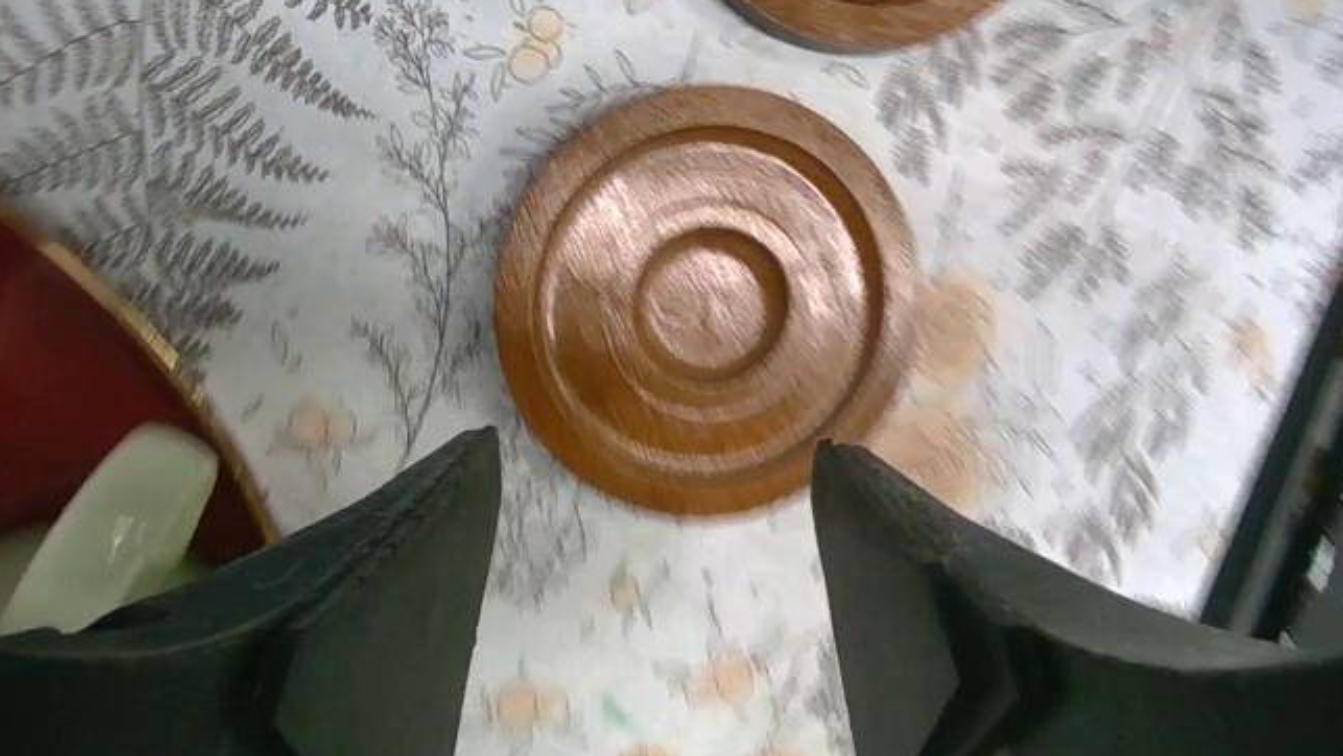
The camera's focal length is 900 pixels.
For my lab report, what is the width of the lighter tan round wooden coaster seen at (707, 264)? 10.6 centimetres
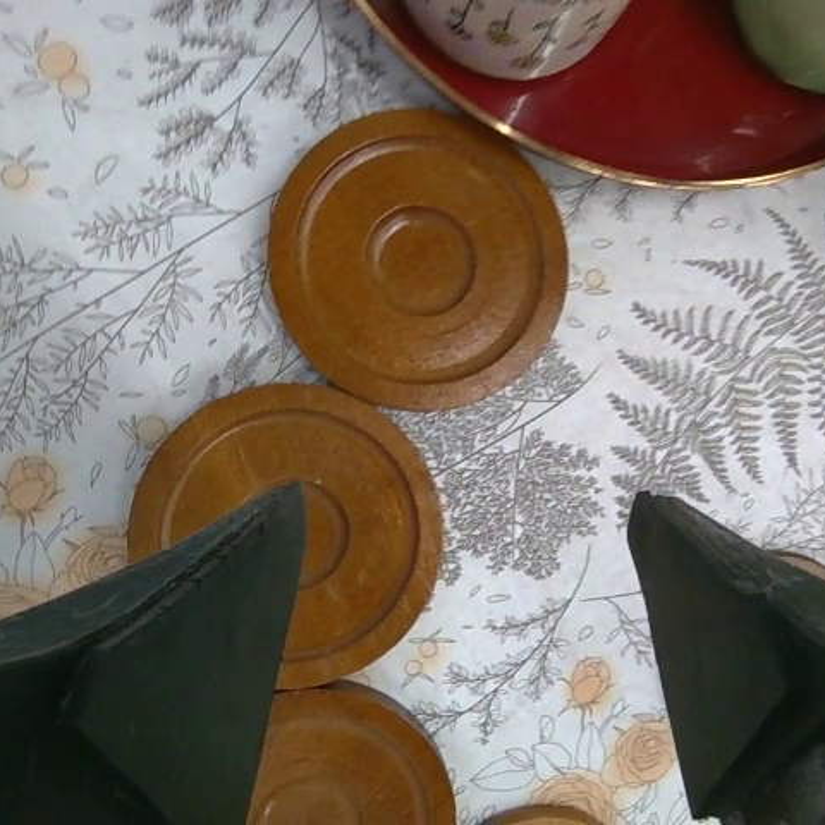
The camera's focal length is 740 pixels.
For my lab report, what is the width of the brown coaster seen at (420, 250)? 10.7 centimetres
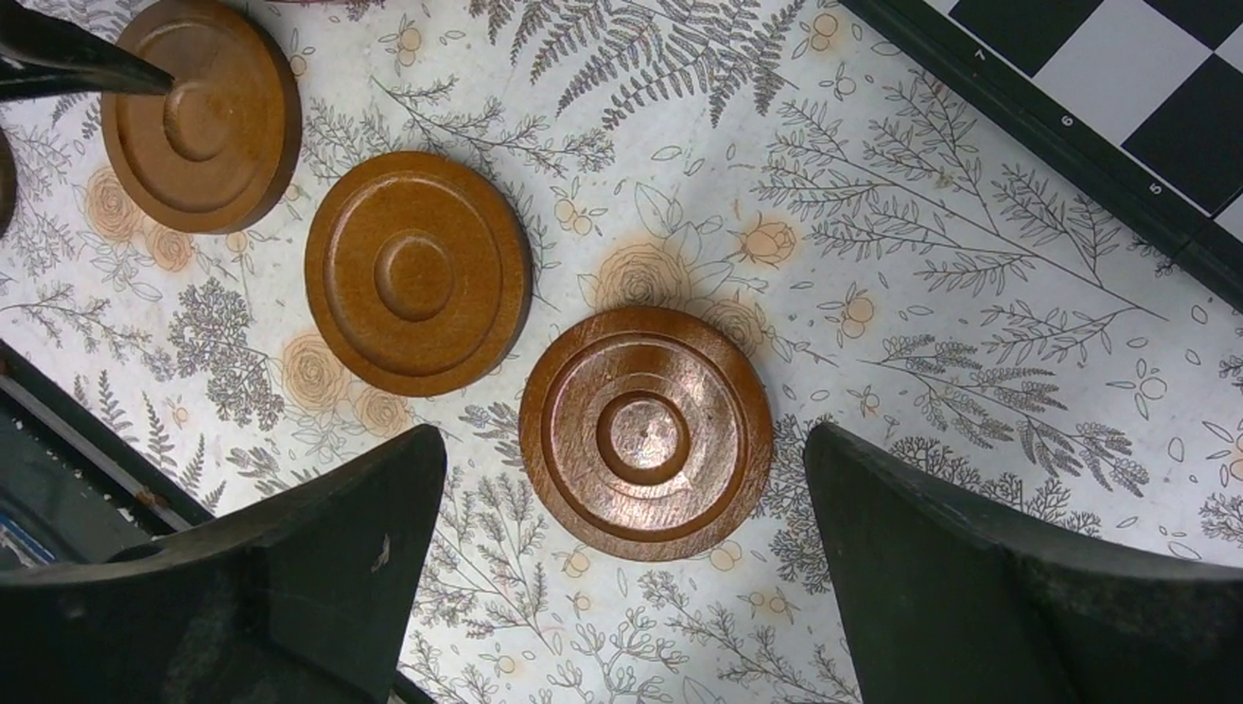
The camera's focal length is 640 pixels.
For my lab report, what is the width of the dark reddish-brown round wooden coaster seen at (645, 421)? 10.8 centimetres
